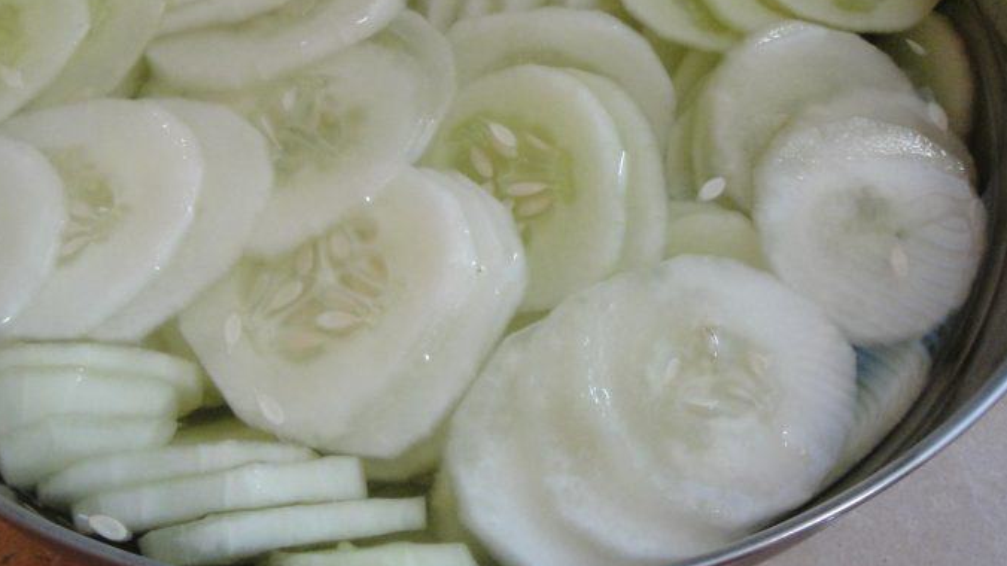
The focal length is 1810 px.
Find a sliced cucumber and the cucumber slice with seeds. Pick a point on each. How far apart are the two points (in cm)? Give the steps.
Sliced cucumber: pixel (338, 316), depth ≈ 39.2 cm
Cucumber slice with seeds: pixel (282, 529), depth ≈ 36.4 cm
Difference in the image plane ≈ 4.1 cm
Depth difference = 39.2 − 36.4 = 2.8 cm
Distance = √(difference in the image plane² + depth difference²) = √(4.1² + 2.8²) = 5.0 cm
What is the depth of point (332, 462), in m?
0.38
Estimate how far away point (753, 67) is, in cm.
43.5
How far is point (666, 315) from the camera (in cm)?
39.2
